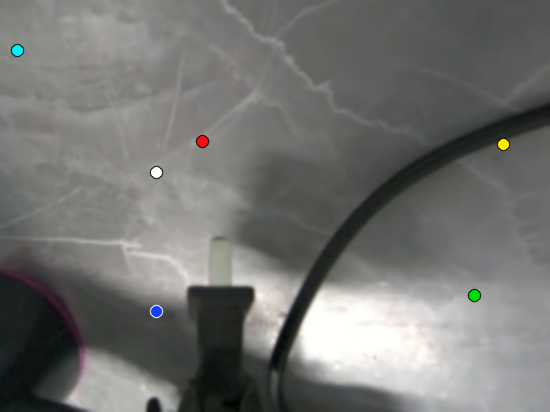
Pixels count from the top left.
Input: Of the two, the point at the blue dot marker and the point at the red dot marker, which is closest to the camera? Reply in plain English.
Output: The point at the red dot marker is in front.
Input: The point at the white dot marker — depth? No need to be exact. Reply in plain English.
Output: Looks like 12 cm.
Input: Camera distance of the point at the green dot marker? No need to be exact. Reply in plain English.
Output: It's 11 cm away.
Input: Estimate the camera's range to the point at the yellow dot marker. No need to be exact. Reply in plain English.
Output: 10 cm.
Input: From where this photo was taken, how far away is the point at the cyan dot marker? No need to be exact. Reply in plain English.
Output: It's roughly 12 cm from the lens.
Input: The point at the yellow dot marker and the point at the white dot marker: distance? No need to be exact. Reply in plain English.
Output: I'd say 10 cm.
